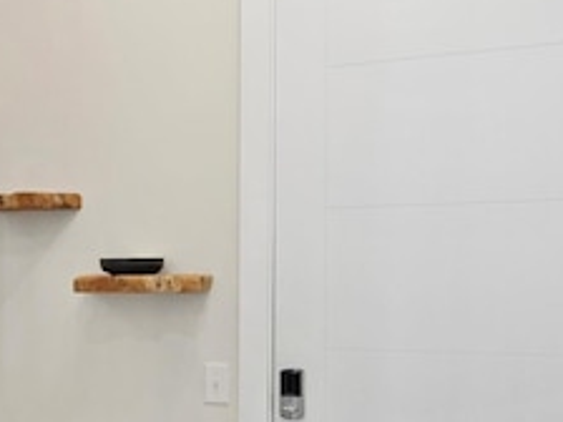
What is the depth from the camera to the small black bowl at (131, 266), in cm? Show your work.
Edges: (99, 267), (164, 266)
True span across the line of sight ≈ 19.4 cm
Span in the image = sqrt((164 - 99)^2 + (267 - 266)^2) = 65 px
Focal length ≈ 750 px
Depth = focal length * true span / span in the image = 750 * 19.4 / 65 = 223.8 cm
